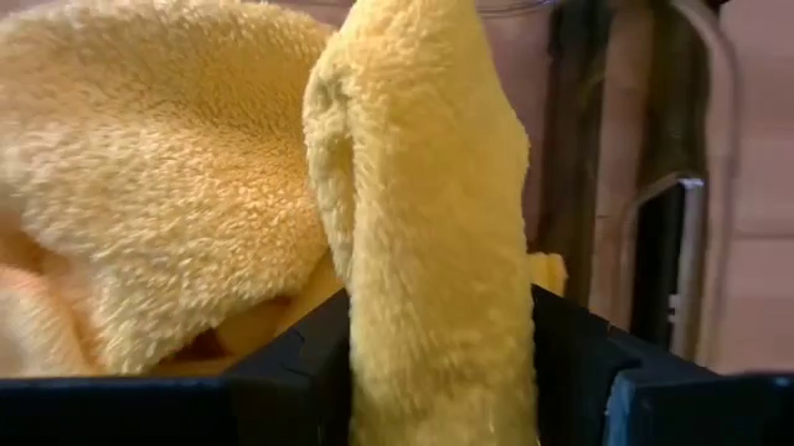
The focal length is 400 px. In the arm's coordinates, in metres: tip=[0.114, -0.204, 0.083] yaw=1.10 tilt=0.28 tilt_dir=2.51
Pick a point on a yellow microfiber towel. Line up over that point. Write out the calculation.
Yellow microfiber towel: pixel (426, 383)
Going straight down, the gripper lands at: (442, 292)
Error right in the picture ≈ -0.008 m
Error up in the picture ≈ -0.007 m
Picture right, in the arm's axes = (cos(yaw), sin(yaw)) = (cos(1.10), sin(1.10)) = (0.454, 0.891)
Picture up, in the arm's axes = (-sin(yaw), cos(yaw)) = (-0.891, 0.454)
Move = error right × picture right + error up × picture up = -0.008 × (0.454, 0.891) + (-0.007) × (-0.891, 0.454) = (0.003, -0.010) m
Target = tip + move = (0.114, -0.204) + (0.003, -0.010) = (0.117, -0.214) m
Length of the move = √(0.003² + (-0.010)²) = 0.010 m
Already lined up (within 0.02 m)? 0.010 < 0.02, so yes
